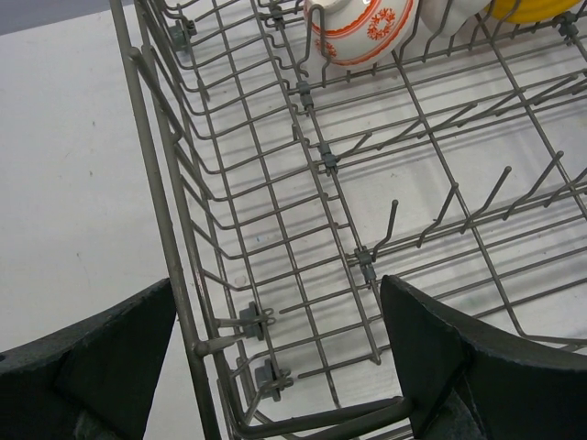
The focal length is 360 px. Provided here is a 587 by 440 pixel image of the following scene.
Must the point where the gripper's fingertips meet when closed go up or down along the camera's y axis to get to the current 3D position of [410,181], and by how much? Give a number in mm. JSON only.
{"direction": "up", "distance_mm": 67}

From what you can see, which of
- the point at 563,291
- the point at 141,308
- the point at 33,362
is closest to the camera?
the point at 33,362

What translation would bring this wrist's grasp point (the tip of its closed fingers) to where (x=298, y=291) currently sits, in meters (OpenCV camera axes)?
(0.007, 0.041, 0.190)

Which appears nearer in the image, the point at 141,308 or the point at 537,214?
the point at 141,308

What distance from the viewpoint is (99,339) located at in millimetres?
87

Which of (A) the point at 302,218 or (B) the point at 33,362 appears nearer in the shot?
(B) the point at 33,362

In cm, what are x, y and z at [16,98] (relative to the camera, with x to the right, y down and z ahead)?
(-32.4, -14.2, 40.4)

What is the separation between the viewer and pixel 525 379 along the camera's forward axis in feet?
0.189

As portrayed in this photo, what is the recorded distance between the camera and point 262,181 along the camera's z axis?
1.202 ft

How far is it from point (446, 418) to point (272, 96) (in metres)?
0.360

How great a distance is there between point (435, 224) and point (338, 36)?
0.196 meters

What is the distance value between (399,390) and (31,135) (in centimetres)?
46.6

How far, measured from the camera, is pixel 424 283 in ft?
1.107

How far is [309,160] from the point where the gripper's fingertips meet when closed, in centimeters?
19.7

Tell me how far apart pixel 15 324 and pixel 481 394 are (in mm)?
421

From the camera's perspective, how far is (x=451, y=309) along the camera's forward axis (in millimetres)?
101

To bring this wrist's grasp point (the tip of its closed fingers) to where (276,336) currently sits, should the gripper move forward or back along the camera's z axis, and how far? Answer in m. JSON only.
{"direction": "forward", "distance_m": 0.181}

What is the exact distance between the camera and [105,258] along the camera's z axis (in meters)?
0.356

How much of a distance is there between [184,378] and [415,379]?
0.275m

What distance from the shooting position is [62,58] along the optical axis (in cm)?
41.4

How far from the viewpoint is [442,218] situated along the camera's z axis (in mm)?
345

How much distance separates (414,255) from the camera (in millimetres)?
344

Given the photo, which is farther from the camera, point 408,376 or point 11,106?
point 11,106

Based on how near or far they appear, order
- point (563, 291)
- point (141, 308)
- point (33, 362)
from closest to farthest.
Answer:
point (33, 362), point (141, 308), point (563, 291)

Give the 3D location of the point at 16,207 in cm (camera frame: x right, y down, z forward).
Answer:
(-29.8, -1.6, 37.3)

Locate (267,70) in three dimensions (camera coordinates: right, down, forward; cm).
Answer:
(-3.6, -17.0, 39.6)

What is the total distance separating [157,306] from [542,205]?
37.0 cm
